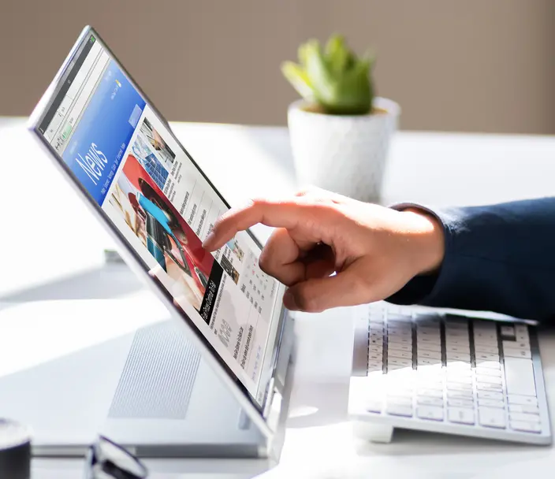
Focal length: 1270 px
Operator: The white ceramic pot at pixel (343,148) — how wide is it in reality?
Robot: about 9.0 cm
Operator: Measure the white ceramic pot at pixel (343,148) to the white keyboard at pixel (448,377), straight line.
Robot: about 38.0 cm
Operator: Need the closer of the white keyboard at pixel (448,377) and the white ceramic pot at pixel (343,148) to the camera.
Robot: the white keyboard
